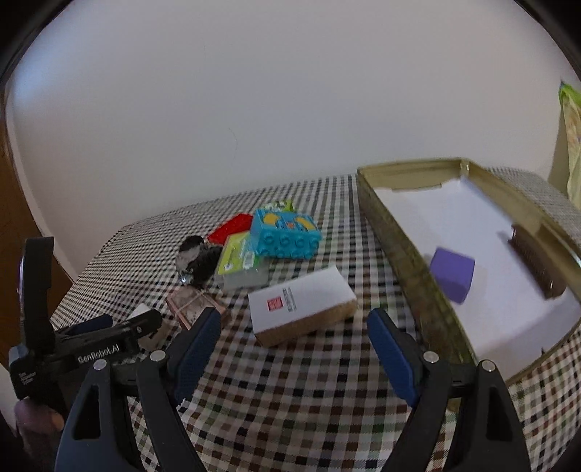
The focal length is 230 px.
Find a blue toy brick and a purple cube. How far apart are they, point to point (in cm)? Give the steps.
Blue toy brick: at (287, 235), depth ≈ 21.5 cm
Purple cube: at (452, 269), depth ≈ 14.4 cm
Gap across the image ≈ 13.5 cm
Depth gap = 21.5 - 14.4 = 7.1 cm
Distance = √(gap across the image² + depth gap²) = √(13.5² + 7.1²) = 15.3 cm
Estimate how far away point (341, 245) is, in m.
0.25
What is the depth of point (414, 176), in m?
0.29
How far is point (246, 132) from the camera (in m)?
0.41
